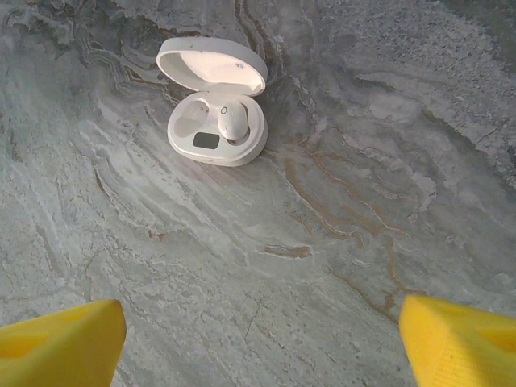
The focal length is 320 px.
Question: Where does the small white rounded plastic earbud lie, in inches, relative to the point between the gripper's closed fingertips? Use camera axes x right, y down, z forward.
Answer: -0.6, -2.9, 2.7

